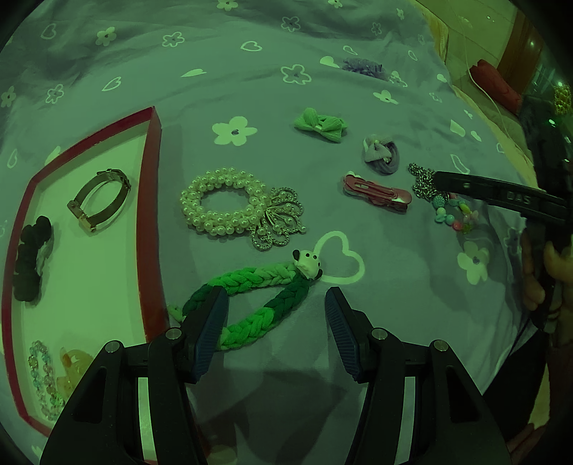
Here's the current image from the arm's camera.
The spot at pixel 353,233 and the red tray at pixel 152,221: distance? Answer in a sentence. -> The actual distance between the spot at pixel 353,233 and the red tray at pixel 152,221 is close to 13.8 centimeters.
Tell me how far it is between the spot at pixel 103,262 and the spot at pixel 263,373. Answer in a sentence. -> From the spot at pixel 103,262 to the spot at pixel 263,373 it is 13.5 centimeters.
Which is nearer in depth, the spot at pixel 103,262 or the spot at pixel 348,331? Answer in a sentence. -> Between the spot at pixel 103,262 and the spot at pixel 348,331, the one closer to the camera is the spot at pixel 348,331.
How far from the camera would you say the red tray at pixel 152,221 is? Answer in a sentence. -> The photo places the red tray at pixel 152,221 at a depth of 13.1 centimeters.
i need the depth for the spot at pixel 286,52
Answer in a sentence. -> The spot at pixel 286,52 appears at a camera distance of 29.4 centimeters.
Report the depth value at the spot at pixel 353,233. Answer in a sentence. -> The depth of the spot at pixel 353,233 is 14.9 centimeters.
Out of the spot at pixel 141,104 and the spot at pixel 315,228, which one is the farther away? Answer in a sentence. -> Of the spot at pixel 141,104 and the spot at pixel 315,228, the one with the larger depth is the spot at pixel 141,104.
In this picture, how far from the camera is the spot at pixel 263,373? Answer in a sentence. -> The z-distance from the camera to the spot at pixel 263,373 is 10.1 centimeters.
